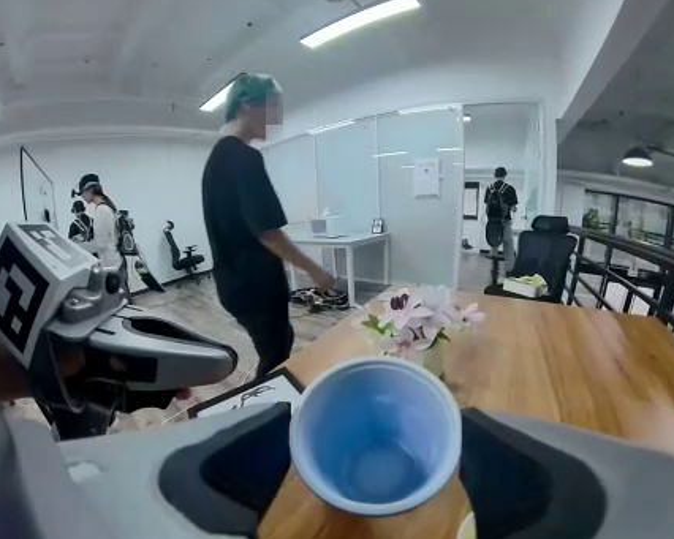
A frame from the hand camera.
Q1. Give the 3D distance separating the surface at 432,215 and the surface at 355,158.
A1. 138 cm

Q2. Less than 4.5 cm between the lens and the surface at 454,441? True or false?
A2. false

Q3. Distance, the surface at 225,160 to the surface at 541,169?
A3. 303 cm

Q4. Compare the depth of the surface at 225,160 and the surface at 541,169; which is closer to the camera?
A4. the surface at 225,160

